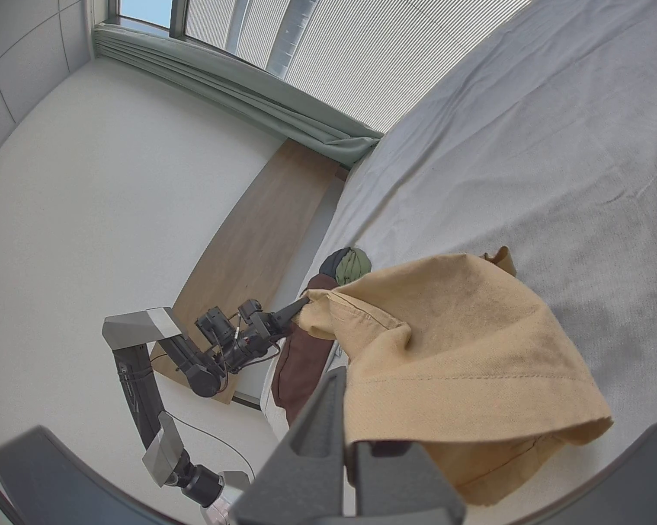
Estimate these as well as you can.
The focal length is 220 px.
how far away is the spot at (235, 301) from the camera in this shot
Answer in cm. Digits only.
96.8
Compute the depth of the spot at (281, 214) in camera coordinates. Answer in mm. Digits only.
1175
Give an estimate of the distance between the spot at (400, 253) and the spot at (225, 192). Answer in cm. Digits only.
107.0
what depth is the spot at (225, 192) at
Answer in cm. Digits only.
114.8
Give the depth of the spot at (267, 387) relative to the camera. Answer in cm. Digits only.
82.1
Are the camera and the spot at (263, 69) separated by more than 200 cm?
nope
